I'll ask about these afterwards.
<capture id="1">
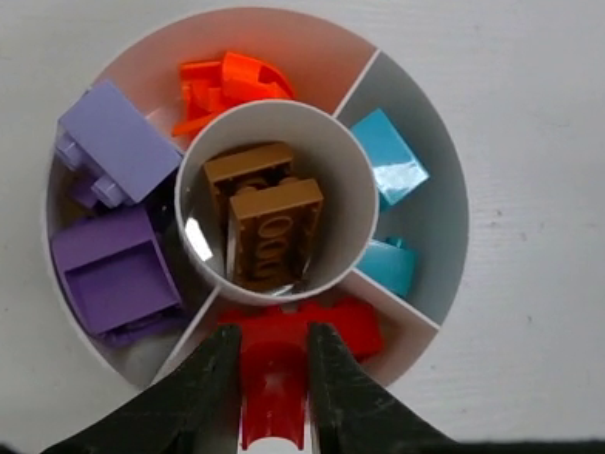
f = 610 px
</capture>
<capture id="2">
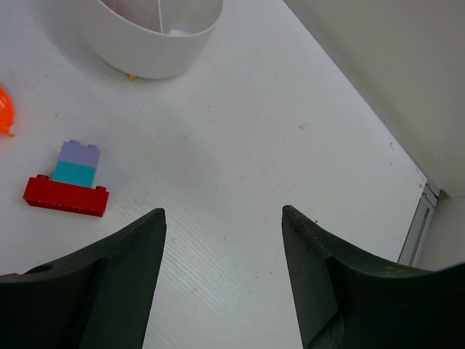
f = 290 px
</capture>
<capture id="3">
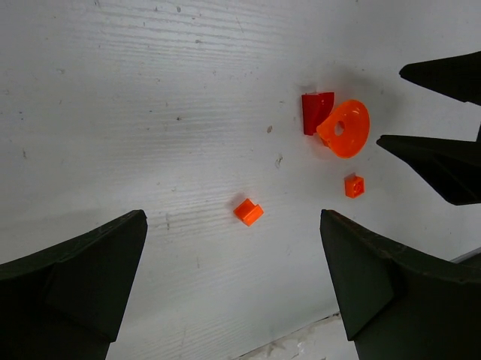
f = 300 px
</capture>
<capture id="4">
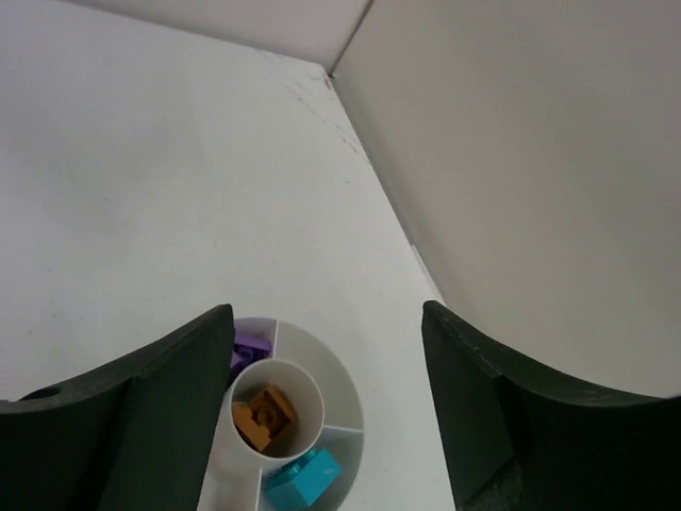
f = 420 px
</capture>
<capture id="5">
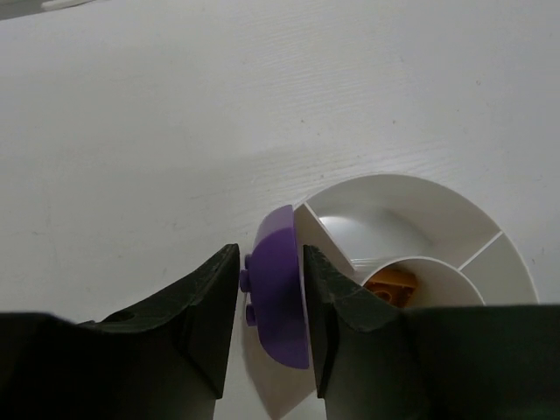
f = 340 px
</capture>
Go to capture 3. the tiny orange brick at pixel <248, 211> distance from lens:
8.5 inches.
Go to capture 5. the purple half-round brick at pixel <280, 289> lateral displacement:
Right 0.2 inches.
